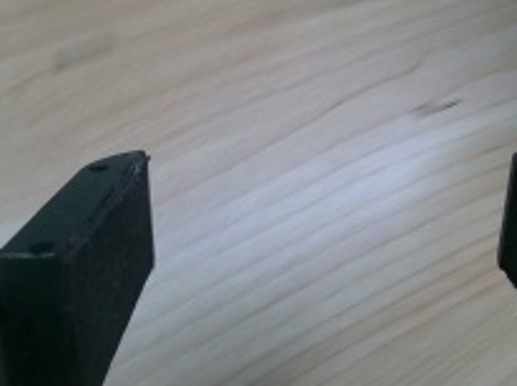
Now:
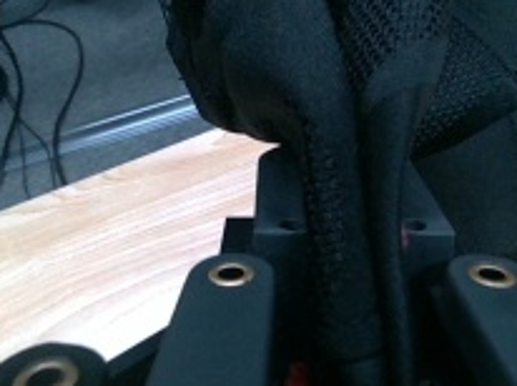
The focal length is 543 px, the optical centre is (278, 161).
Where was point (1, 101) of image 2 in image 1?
out of view
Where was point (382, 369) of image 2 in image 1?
moved
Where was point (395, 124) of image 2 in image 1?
moved
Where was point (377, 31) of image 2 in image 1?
moved
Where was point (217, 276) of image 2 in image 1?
on the gripper
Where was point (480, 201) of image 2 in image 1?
moved
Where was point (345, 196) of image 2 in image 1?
moved
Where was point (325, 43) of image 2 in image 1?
moved
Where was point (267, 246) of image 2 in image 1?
on the gripper
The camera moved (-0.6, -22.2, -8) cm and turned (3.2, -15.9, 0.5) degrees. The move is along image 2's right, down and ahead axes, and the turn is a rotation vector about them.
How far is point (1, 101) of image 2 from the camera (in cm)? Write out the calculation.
In image 1: out of view, so can't triangulate
Depth ≈ 141.0 cm
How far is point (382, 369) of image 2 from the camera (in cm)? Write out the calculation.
In image 1: it moved, so can't triangulate
Depth ≈ 7.7 cm
